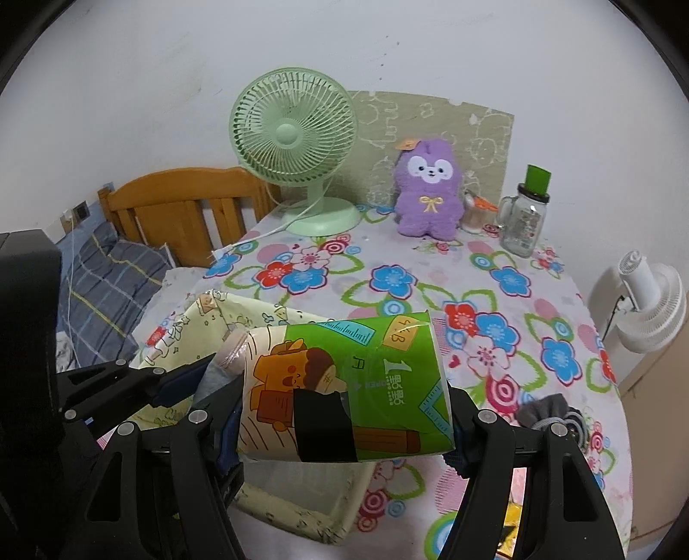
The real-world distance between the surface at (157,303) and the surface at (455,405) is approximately 618 millimeters.
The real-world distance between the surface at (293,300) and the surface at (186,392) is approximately 253 millimeters.
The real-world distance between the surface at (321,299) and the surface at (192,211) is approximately 645 millimeters.
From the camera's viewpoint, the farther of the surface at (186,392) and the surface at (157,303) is the surface at (157,303).
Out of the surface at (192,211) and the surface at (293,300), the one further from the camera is the surface at (192,211).
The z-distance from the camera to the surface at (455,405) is 82 millimeters.
